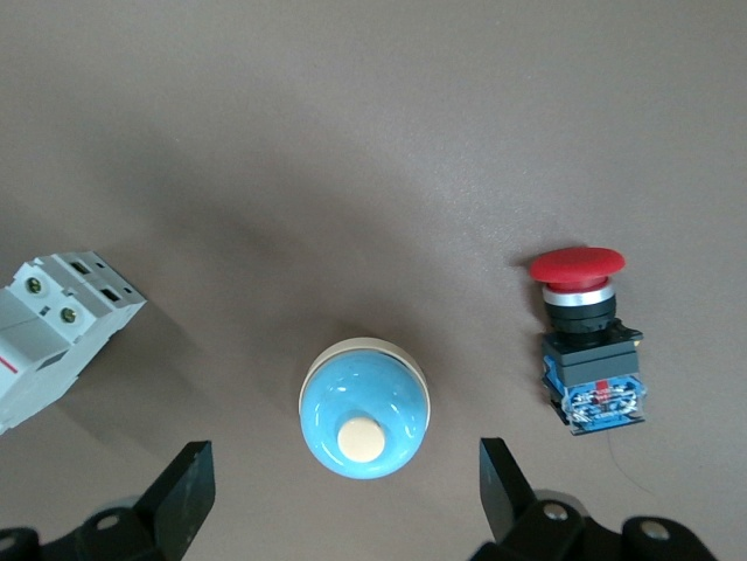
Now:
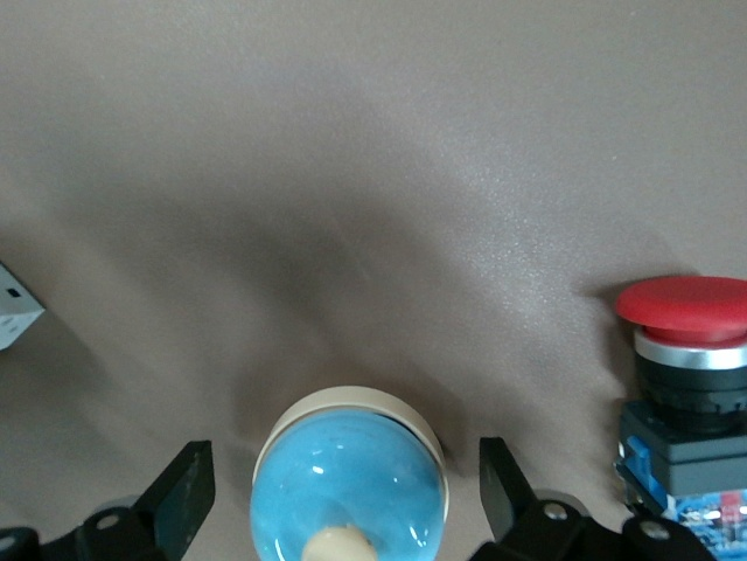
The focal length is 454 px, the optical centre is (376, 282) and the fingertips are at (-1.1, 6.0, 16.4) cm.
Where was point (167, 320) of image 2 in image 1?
[232, 302]
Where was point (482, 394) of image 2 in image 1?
[448, 336]
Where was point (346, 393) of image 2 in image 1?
[356, 341]
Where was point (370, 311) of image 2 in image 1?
[369, 286]
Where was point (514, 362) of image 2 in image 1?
[468, 314]
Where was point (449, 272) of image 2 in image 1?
[421, 256]
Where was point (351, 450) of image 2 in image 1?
[363, 375]
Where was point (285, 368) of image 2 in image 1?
[314, 329]
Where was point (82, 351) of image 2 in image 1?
[174, 327]
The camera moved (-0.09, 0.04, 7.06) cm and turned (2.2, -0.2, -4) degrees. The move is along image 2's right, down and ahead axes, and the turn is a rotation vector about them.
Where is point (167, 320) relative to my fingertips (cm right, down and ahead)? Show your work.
Match in image 1: (232, 302)
Lens distortion: small
Corrected for the turn = (232, 302) rotated by (-2.2, 0.2, 4) degrees = (232, 309)
Parallax in x = 232 − 167 = 65 px
Pixels from centre = 232 − 376 = -144 px
Depth = (focal length × move right − pixels from centre × move ahead) / parallax = (454 × (-0.09) − (-144) × 7.06) / 65 = (-40.86 − (-1016.64)) / 65 = 975.78 / 65 = 15.0 cm
Right of the camera = (x − centre x) × depth / focal length = (167 − 376) × 15.0 / 454 = -6.9 cm
Down from the camera = (y − centre y) × depth / focal length = (320 − 282) × 15.0 / 454 = 1.3 cm
Offset = (right, down, depth) − fingertips = (-6.9, 1.3, 15.0) − (-1.1, 6.0, 16.4) = (-5.8, -4.7, -1.4) cm
Would the fingertips close on that exact spot? no
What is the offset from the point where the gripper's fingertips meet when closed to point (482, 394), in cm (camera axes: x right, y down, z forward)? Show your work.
Match in image 1: (448, 336)
Lens distortion: small
Corrected for the turn = (448, 336) rotated by (-2.2, 0.2, 4) degrees = (445, 359)
Parallax in x = 445 − 482 = -37 px
Pixels from centre = 445 − 376 = 69 px
Depth = (focal length × move right − pixels from centre × move ahead) / parallax = (454 × (-0.09) − 69 × 7.06) / (-37) = (-40.86 − 487.14) / (-37) = -528 / (-37) = 14.3 cm
Right of the camera = (x − centre x) × depth / focal length = (482 − 376) × 14.3 / 454 = 3.3 cm
Down from the camera = (y − centre y) × depth / focal length = (394 − 282) × 14.3 / 454 = 3.5 cm
Offset = (right, down, depth) − fingertips = (3.3, 3.5, 14.3) − (-1.1, 6.0, 16.4) = (4.4, -2.5, -2.1) cm
Would the fingertips close on that exact spot? no
